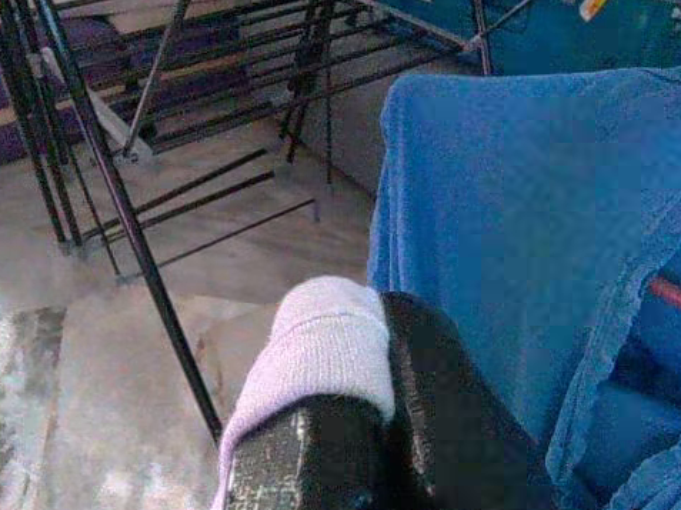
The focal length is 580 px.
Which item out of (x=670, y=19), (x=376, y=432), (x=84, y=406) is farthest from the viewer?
(x=84, y=406)

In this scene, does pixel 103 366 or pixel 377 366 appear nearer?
pixel 377 366

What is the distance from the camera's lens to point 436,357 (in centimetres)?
6.8

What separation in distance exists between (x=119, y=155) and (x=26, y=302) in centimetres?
65.7

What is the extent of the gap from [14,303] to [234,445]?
120.4cm

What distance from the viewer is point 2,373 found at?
97.2 centimetres

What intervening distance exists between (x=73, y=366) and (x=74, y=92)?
55.1 centimetres

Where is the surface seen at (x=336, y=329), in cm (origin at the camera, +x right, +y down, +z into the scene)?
(-0.1, 0.9, 6.9)

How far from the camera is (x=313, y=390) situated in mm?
62

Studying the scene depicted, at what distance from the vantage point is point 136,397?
92.7 centimetres

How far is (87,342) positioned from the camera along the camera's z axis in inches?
40.11

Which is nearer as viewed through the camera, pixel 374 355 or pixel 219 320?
pixel 374 355

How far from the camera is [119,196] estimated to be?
1.990 feet

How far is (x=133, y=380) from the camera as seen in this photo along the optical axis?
37.55 inches

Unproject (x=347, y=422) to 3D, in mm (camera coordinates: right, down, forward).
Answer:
(1, 17, 60)

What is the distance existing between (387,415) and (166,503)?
0.844 m

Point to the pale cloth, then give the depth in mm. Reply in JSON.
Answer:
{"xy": [314, 350], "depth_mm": 67}

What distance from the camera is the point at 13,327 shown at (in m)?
1.051
